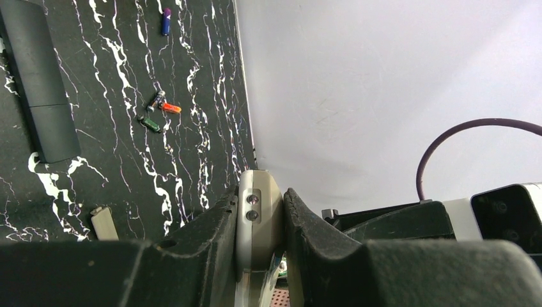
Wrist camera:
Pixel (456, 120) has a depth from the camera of 65.0 cm.
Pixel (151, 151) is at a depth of 41.5 cm.
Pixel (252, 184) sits 12.5 cm from the camera.
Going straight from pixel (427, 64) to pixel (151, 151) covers 62.6 cm.
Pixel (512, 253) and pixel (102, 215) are 37.7 cm apart.
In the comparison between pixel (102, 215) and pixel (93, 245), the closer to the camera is pixel (93, 245).
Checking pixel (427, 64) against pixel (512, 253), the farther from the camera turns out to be pixel (427, 64).
